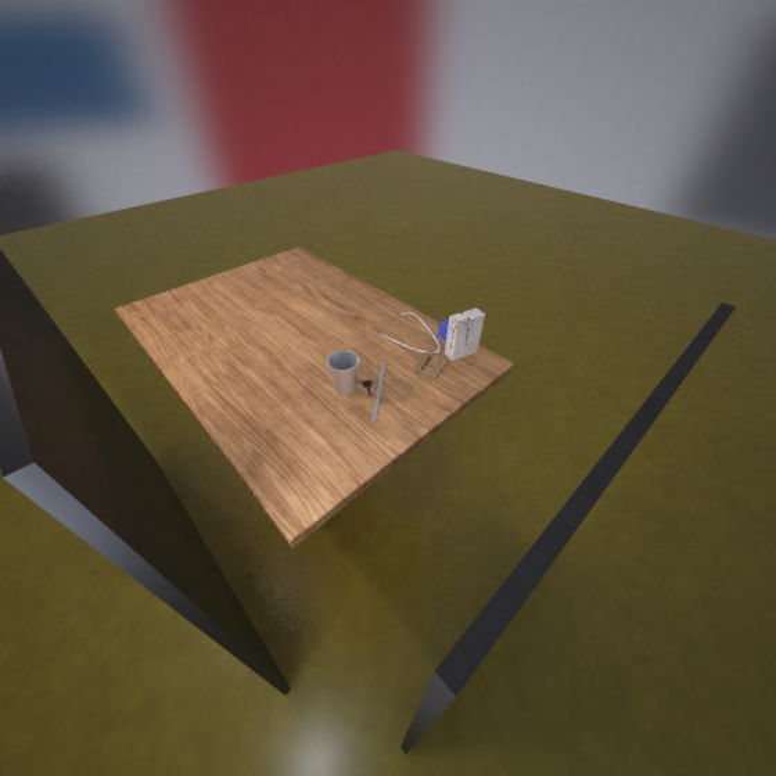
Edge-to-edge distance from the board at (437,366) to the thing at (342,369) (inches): 6
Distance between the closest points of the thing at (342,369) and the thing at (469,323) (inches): 10
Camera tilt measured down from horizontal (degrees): 44
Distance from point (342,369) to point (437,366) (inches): 10
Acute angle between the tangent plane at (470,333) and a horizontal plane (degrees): 90
